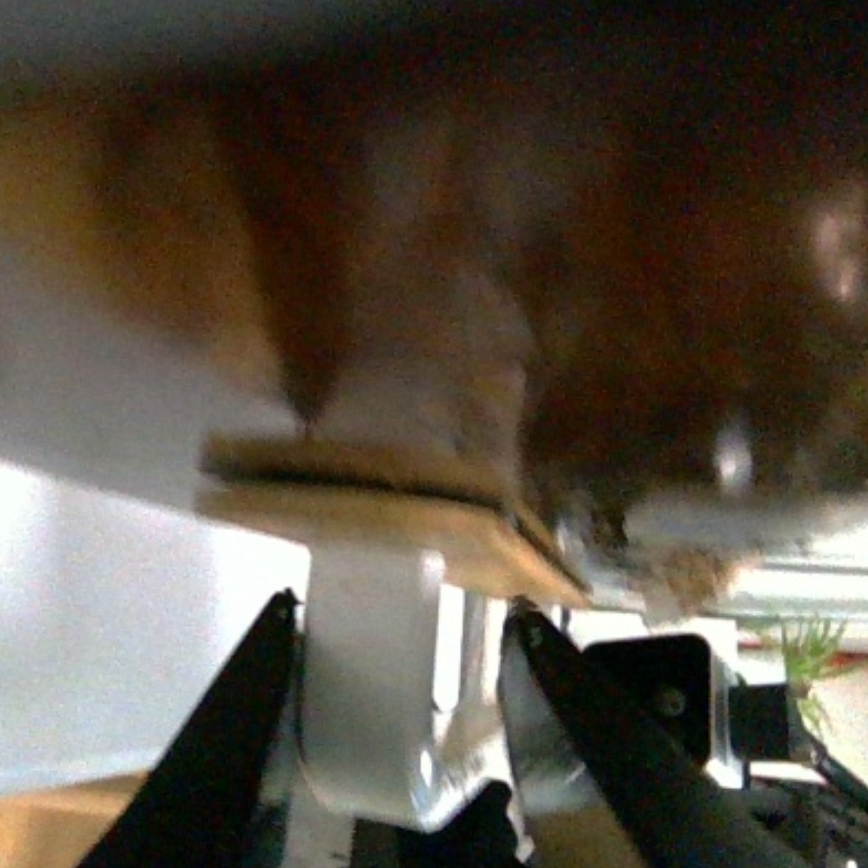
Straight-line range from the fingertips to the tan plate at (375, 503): 1 in.
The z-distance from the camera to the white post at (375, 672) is 3 in.
